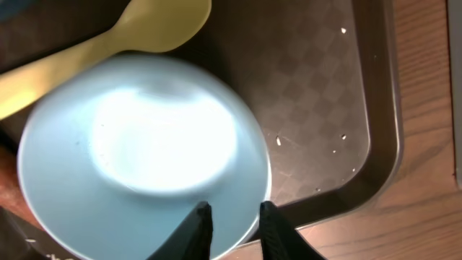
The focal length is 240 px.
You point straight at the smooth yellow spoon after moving 4.1 cm left and 6.8 cm up.
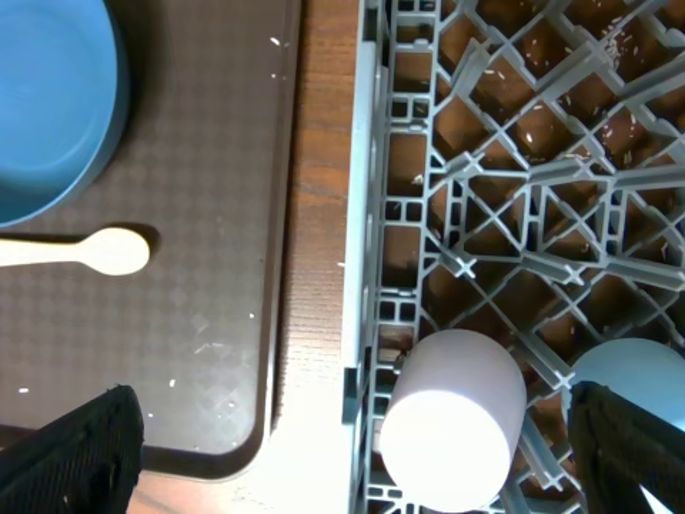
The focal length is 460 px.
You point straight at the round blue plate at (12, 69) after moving 24.8 cm left and 5.5 cm up.
